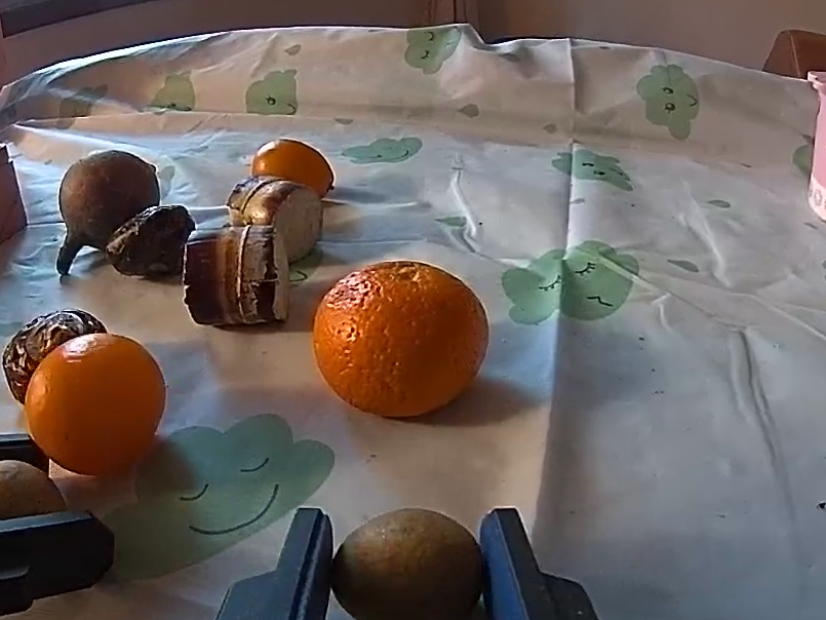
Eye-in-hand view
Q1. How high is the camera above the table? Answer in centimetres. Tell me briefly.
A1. The lens's height over the table is 11.2 centimeters.

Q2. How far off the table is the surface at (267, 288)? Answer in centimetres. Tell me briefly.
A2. Relative to the table, the height of the surface at (267, 288) is 1.7 centimeters.

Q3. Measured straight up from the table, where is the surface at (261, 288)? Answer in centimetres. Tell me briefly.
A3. Relative to the table, the height of the surface at (261, 288) is 1.7 centimeters.

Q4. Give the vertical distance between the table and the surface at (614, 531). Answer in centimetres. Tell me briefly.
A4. Relative to the table, the height of the surface at (614, 531) is 0.0 centimeters.

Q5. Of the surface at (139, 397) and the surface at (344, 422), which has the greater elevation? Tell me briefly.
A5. Of the surface at (139, 397) and the surface at (344, 422), the surface at (139, 397) is higher.

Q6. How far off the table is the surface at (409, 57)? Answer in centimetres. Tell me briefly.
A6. Relative to the table, the height of the surface at (409, 57) is 4.0 centimeters.

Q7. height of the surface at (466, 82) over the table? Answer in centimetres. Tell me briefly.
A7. The surface at (466, 82) is 2.8 centimeters above the table.

